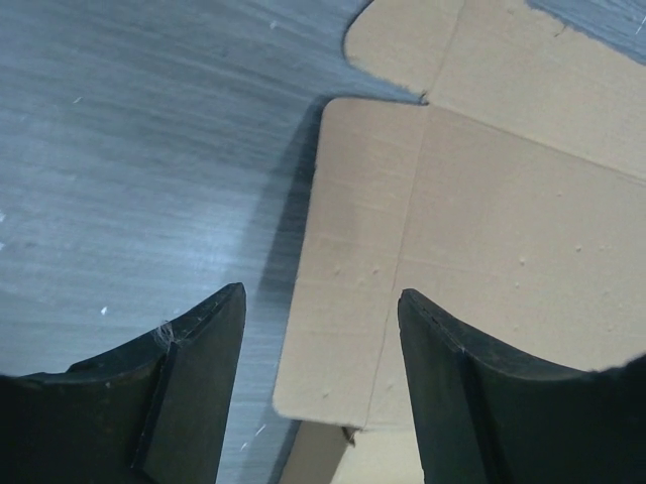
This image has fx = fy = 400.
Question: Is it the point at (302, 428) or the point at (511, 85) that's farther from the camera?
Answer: the point at (302, 428)

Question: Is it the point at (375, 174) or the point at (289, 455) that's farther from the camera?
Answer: the point at (289, 455)

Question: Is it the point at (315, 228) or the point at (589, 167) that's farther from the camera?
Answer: the point at (589, 167)

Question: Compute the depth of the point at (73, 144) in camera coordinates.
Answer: 17.3 centimeters

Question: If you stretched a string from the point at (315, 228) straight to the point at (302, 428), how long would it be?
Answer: 16.2 centimeters

